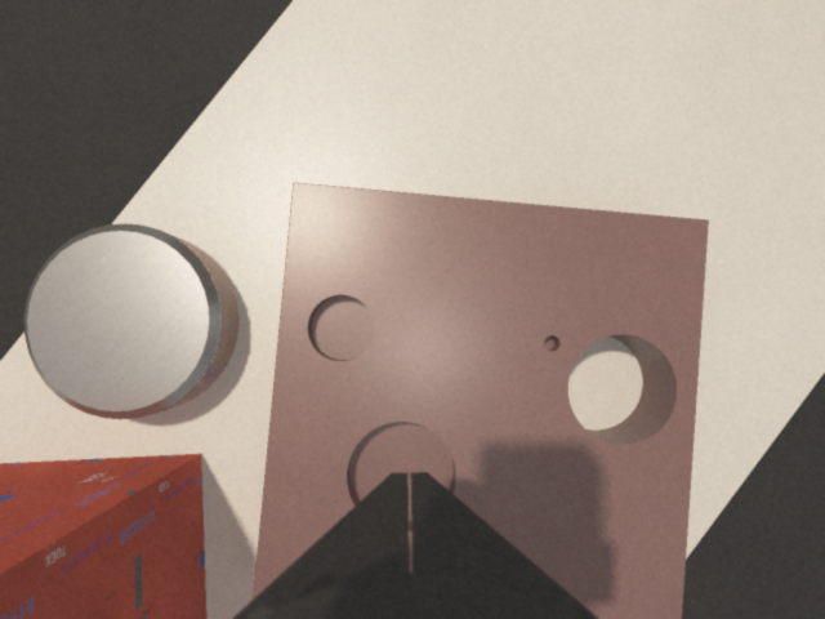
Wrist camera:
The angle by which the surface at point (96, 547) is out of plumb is 0 deg.
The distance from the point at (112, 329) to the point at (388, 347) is 11.8 cm.
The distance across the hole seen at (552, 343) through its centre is 0.7 cm.
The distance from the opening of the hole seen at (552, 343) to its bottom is 0.9 cm.
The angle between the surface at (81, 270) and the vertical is 90 deg.
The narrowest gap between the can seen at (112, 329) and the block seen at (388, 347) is 2.6 cm.
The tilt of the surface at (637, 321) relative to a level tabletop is 0 deg.
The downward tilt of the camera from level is 88 deg.
